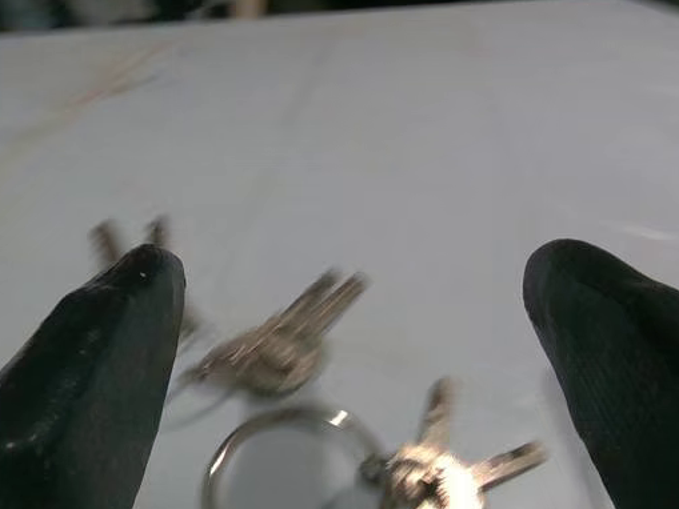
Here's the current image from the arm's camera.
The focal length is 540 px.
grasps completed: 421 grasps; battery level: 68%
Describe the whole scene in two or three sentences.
Two dark gripper fingers reach in from the left and right edges over a pale, smooth surface. Between and near them are several bunches of metal keys, with a shiny metal ring in the foreground. Some of the bunches are blurry, and the far edge of the surface is visible at the top.

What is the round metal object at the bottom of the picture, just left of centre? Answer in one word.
Ring

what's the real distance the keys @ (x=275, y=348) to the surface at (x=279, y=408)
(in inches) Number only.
0.8

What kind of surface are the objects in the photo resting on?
A smooth, whitish-grey surface

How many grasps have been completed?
421 grasps

